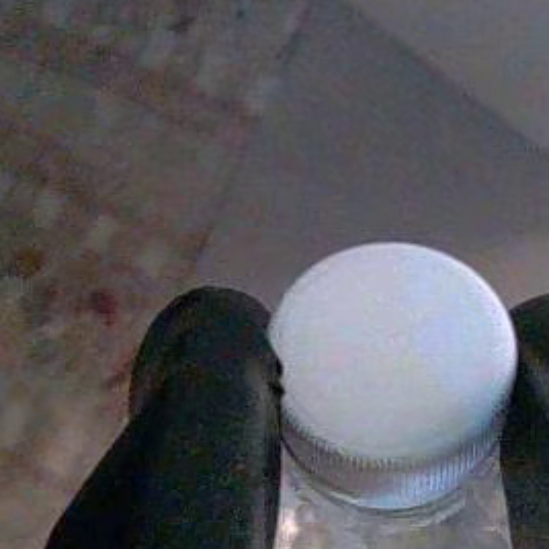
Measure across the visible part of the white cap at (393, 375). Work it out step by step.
Real span ≈ 3.0 cm
Edge pixels: (393, 244), (393, 507)
Span in pixels = 507 − 244 = 263 px
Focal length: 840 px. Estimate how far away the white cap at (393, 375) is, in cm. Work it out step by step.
Depth = focal length × real span / span in pixels = 840 × 3.0 / 263 = 9.6 cm
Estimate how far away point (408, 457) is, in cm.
8.4
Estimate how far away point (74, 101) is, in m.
0.712
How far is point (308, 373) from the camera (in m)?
0.090
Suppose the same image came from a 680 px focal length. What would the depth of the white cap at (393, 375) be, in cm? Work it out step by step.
Depth = focal length × real span / span in pixels = 680 × 3.0 / 263 = 7.8 cm
